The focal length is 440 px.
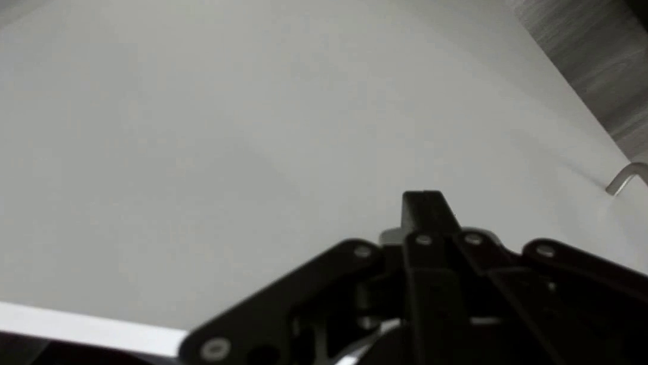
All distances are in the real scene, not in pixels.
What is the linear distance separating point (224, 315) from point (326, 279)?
25 mm

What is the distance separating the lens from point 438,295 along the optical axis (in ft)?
0.311

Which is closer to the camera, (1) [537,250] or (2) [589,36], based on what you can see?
(1) [537,250]

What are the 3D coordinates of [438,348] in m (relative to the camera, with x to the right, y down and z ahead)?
(0.020, 0.029, 0.077)

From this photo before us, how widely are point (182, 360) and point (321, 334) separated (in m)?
0.036

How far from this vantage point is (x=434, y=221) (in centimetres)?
14.0

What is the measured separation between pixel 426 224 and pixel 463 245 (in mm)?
17

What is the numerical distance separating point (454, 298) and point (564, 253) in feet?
0.142

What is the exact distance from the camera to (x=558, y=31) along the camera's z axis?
36.12 inches

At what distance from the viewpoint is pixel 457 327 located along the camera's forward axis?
84 mm

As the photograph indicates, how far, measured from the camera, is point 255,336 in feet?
0.297

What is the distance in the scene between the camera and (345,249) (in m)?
0.120

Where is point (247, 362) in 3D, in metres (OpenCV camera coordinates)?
(-0.015, 0.035, 0.086)

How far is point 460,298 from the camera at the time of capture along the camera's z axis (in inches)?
3.70

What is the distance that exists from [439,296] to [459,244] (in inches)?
1.34

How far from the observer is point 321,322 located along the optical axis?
11.0cm

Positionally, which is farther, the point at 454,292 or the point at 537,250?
the point at 537,250

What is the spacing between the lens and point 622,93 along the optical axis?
0.987 metres

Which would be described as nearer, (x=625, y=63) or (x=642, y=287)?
(x=642, y=287)

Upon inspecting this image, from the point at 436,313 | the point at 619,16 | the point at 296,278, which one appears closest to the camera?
the point at 436,313

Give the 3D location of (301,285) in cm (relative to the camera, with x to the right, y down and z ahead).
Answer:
(-0.5, 2.5, 10.6)

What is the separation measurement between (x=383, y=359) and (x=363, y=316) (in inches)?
1.49

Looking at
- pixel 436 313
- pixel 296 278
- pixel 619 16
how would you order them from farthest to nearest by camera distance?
pixel 619 16 > pixel 296 278 > pixel 436 313
